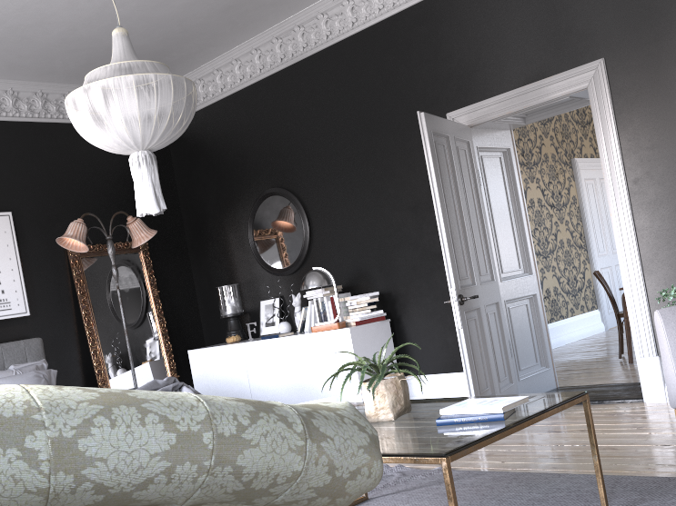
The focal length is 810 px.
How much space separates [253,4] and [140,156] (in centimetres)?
314

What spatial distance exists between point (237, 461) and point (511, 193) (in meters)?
6.14

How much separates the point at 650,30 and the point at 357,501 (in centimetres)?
382

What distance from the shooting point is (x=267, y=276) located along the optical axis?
340 inches

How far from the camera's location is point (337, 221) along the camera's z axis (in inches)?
311

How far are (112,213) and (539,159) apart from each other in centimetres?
580

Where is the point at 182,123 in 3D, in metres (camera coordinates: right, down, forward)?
(-0.93, -0.77, 4.83)

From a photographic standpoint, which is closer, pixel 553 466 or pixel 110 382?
pixel 553 466

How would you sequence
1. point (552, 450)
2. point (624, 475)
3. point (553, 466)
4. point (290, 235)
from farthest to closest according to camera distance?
1. point (290, 235)
2. point (552, 450)
3. point (553, 466)
4. point (624, 475)

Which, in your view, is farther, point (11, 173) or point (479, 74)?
point (11, 173)

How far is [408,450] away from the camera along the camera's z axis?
2.94 metres

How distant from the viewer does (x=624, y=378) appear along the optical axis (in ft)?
23.7

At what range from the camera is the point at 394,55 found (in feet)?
23.9

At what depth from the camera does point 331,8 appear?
7640 mm

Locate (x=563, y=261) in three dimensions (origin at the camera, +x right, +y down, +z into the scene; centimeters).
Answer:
(310, 12, 1124)

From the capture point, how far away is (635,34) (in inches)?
230

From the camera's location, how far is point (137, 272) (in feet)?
29.2

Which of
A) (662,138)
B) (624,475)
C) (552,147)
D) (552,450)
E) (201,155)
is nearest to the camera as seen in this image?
(624,475)

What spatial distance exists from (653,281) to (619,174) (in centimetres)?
81

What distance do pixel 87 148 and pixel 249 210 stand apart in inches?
74.8

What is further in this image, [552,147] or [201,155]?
[552,147]

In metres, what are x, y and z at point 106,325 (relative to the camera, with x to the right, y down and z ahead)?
(-2.45, 0.77, 8.45)

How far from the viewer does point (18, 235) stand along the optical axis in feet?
26.3
